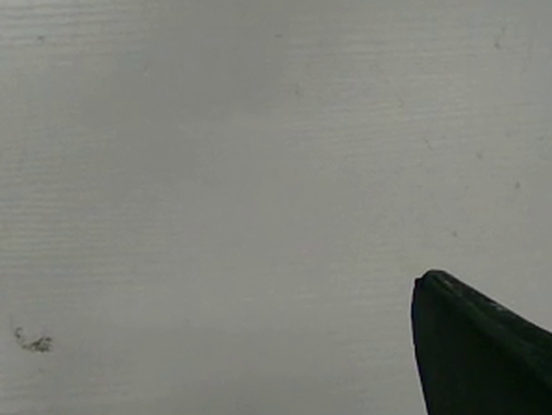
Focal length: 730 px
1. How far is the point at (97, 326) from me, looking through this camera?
About 31 cm.
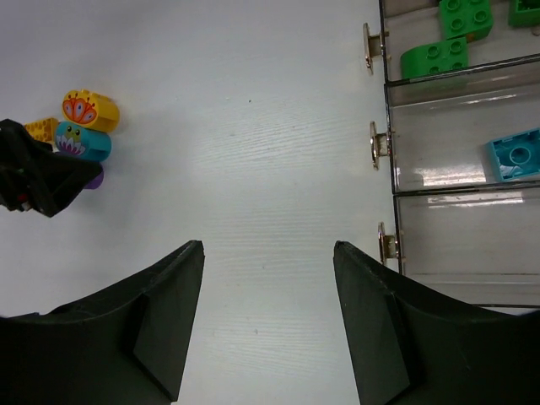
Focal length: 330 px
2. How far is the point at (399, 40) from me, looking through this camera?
About 29 cm.
